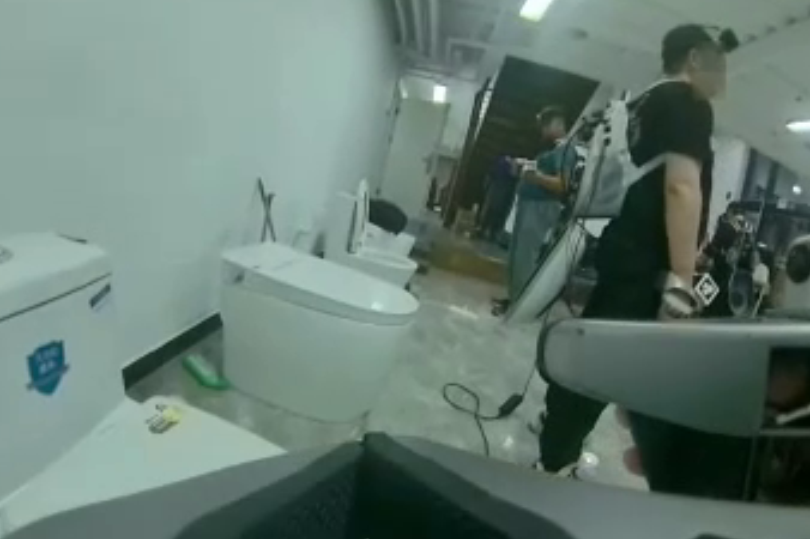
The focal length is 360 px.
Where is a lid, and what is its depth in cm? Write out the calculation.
Pixel: (271, 269)
Edges: (227, 253), (410, 316)
Apparent size = sqrt((410 - 227)^2 + (316 - 253)^2) = 194 px
True size: about 63.5 cm
Distance from the camera = focal length * true size / apparent size = 360 * 63.5 / 194 = 117.8 cm
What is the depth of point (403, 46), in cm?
388.1
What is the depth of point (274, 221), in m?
1.977
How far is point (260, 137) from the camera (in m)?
1.573
